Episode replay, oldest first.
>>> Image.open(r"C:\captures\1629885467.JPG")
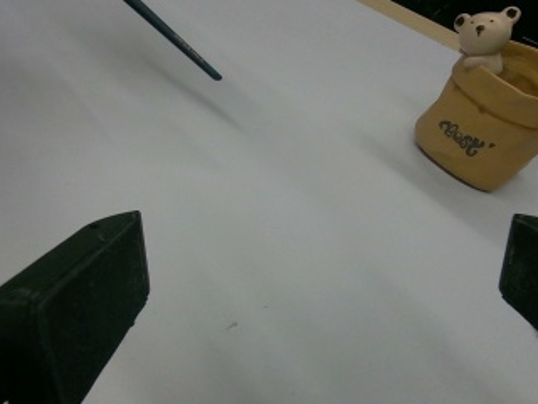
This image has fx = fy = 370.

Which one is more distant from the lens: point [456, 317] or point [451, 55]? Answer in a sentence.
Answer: That would be point [451, 55].
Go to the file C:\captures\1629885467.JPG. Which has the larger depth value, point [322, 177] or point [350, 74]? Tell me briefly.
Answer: point [350, 74]
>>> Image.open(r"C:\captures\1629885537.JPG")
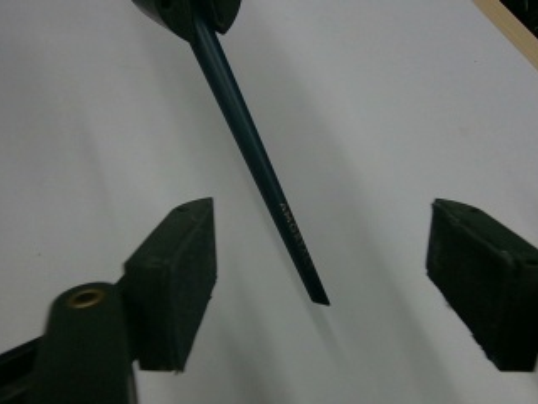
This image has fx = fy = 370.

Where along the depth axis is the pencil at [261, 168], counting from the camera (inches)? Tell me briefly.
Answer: Depth: 4.3 inches.
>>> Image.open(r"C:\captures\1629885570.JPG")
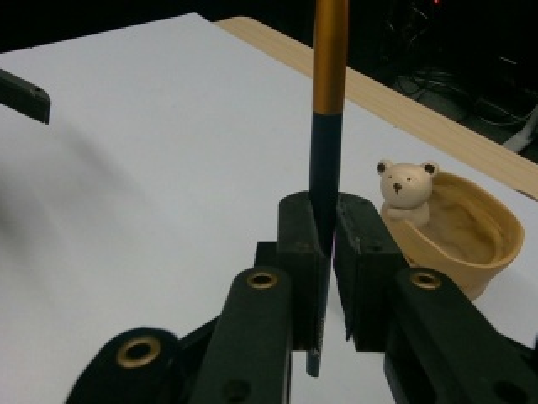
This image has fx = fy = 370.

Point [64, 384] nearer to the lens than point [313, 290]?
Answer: No
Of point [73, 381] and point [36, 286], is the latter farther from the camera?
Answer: Yes
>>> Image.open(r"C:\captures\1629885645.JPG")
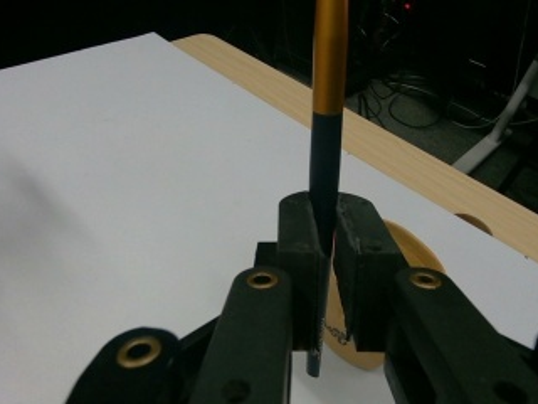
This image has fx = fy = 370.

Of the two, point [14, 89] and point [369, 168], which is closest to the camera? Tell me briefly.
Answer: Point [369, 168], I think.
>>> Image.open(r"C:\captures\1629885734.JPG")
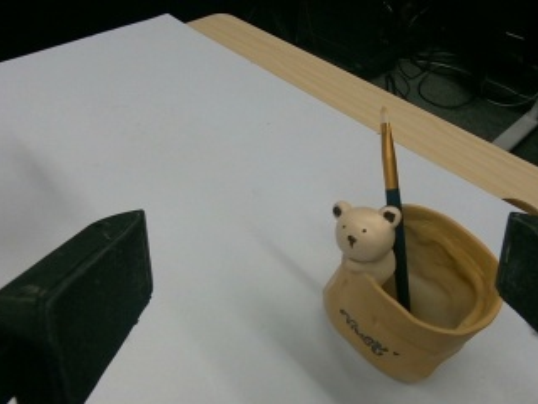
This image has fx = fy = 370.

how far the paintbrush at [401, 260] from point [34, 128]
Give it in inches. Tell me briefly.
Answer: Best guess: 14.7 inches.
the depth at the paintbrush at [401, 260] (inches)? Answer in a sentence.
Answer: It's roughly 7.4 inches from the lens.
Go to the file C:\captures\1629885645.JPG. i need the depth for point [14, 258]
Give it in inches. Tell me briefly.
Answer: 11.7 inches from the camera.
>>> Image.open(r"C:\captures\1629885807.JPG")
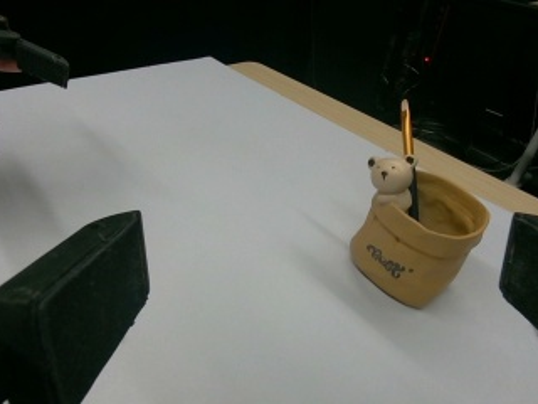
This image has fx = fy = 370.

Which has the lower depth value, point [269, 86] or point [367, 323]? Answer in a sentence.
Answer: That's point [367, 323].
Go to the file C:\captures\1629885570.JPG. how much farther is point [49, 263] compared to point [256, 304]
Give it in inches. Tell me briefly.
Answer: About 8.0 inches further away.
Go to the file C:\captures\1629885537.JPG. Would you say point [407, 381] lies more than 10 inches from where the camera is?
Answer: No
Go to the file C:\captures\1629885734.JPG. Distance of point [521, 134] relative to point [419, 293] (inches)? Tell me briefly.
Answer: Approximately 55.8 inches.
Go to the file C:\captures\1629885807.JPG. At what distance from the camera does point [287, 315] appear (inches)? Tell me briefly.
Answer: Looks like 10.3 inches.
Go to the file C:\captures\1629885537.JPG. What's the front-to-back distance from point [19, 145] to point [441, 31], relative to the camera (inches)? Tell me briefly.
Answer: Estimated 5.6 inches.
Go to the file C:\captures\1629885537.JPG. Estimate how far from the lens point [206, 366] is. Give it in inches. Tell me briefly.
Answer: 5.6 inches or so.
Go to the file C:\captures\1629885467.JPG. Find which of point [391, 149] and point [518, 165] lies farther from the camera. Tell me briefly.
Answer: Point [391, 149].
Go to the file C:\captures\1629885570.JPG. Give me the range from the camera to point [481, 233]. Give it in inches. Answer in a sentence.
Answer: The camera is 8.8 inches from point [481, 233].
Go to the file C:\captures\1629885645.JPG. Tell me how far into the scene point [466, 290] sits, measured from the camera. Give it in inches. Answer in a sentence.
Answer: Point [466, 290] sits about 11.3 inches away.
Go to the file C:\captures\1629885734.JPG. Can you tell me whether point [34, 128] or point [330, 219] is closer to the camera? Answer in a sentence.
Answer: Point [330, 219] sits closer.
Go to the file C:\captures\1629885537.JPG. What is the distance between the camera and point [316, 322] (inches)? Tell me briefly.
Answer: Looks like 6.3 inches.
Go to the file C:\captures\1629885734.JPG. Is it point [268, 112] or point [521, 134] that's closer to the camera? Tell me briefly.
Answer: Point [268, 112], it seems.
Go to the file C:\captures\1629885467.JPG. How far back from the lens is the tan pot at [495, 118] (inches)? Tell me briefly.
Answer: Roughly 8.5 inches from the viewpoint.
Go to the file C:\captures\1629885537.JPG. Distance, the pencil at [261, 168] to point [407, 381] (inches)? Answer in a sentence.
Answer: I get 4.6 inches.
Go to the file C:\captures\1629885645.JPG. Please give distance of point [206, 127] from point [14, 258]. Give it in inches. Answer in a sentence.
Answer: I get 8.8 inches.
